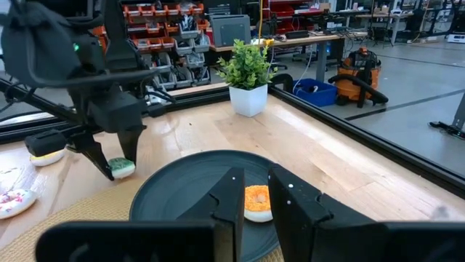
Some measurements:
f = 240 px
Compared with the jaws, is the white donut at x=17, y=199 on the left or the right?
Left

Compared with the jaws, is the black plate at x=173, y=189 on the left or the right?
Left

How far away along the pointing direction is the black plate from the gripper fingertips? Roughly is fine. Don't use digits.
Seventeen centimetres

